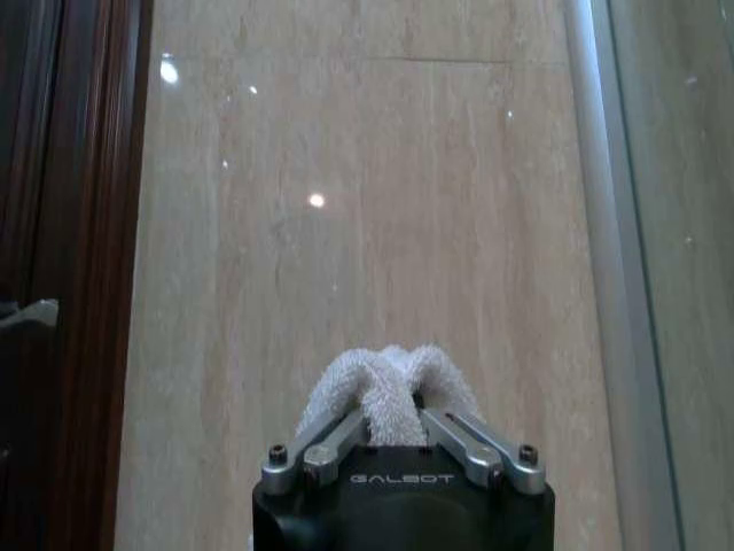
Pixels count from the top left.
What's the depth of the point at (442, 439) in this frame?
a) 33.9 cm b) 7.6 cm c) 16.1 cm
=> c
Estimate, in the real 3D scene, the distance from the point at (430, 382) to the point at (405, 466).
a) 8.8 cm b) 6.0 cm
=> b
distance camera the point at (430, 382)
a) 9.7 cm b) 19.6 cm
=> b
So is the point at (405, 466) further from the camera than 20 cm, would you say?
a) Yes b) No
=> b
